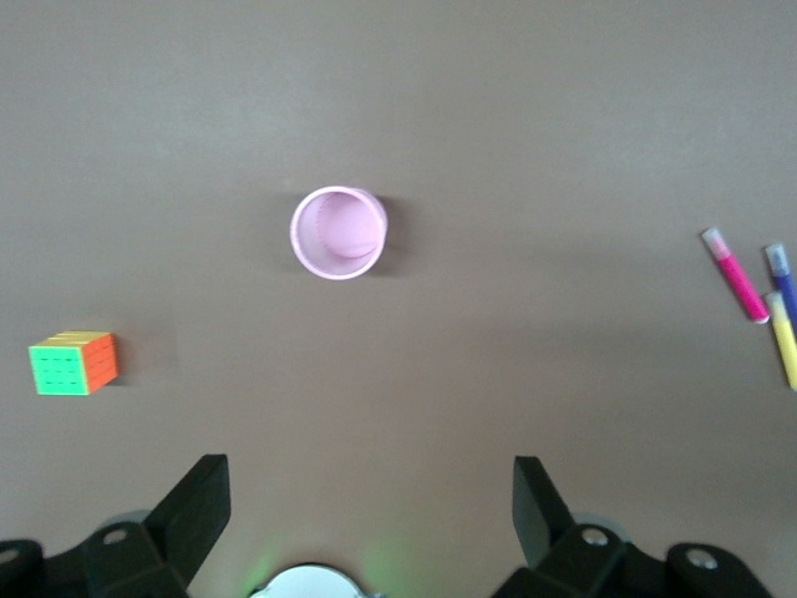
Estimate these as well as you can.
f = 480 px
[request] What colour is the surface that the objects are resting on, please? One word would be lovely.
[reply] Grey
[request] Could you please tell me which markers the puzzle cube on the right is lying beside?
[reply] None; the cube is on the left.
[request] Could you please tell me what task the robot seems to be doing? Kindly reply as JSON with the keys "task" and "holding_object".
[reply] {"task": "seemingly getting ready to pick up or arrange small items on a flat surface", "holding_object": false}
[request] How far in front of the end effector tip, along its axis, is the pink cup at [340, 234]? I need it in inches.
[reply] Approximately 16 in
